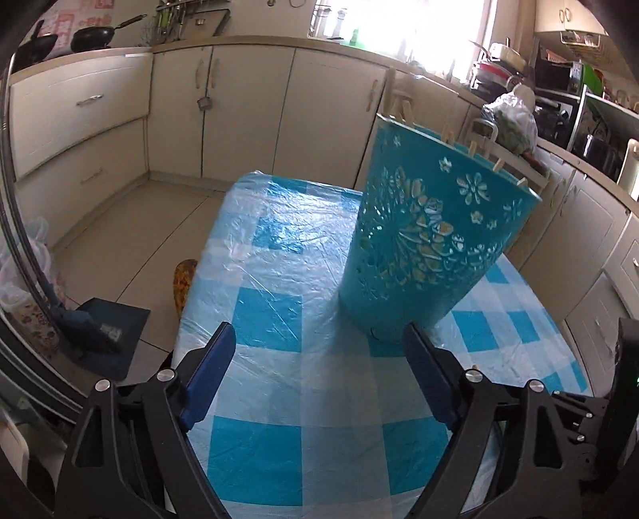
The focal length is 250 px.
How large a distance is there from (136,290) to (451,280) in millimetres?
815

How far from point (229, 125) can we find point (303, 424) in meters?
1.10

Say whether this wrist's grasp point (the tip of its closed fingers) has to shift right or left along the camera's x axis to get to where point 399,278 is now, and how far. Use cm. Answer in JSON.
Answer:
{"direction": "right", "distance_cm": 5.2}

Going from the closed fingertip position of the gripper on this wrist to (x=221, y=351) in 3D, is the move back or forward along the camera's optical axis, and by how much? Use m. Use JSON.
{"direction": "back", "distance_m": 0.035}

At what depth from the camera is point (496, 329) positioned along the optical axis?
22.9 cm

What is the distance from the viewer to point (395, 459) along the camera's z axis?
0.12 meters

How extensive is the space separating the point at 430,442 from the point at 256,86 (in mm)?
1115

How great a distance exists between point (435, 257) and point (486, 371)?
15.9 centimetres

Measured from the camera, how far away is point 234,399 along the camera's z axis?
0.433 feet

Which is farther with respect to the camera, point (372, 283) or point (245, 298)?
point (245, 298)

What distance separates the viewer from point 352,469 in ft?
0.36

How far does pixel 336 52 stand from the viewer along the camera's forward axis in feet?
2.24

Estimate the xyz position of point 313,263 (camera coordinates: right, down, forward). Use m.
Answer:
(-0.005, 0.003, 0.249)

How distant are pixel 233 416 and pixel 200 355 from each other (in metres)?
0.07

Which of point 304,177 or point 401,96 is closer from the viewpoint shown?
point 401,96

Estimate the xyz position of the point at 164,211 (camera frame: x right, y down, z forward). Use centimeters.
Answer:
(-68.8, -21.8, 93.6)

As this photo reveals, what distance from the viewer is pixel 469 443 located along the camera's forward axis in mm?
41

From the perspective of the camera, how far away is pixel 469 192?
9.9 centimetres

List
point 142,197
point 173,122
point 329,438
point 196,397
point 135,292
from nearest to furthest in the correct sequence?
point 196,397 < point 329,438 < point 135,292 < point 173,122 < point 142,197

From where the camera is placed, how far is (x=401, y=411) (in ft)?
0.48

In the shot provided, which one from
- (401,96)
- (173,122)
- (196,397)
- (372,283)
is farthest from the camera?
(173,122)

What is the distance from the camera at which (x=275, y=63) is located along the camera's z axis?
2.380ft

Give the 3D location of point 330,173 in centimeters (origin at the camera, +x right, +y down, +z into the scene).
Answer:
(5.2, -37.2, 101.4)

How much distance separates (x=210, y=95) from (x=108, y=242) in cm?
74.8

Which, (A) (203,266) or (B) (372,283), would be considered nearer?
(B) (372,283)

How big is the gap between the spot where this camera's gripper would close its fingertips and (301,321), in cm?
6.6

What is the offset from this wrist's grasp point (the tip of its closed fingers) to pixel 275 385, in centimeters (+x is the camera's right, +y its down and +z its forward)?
(-2.8, 4.9, 1.6)
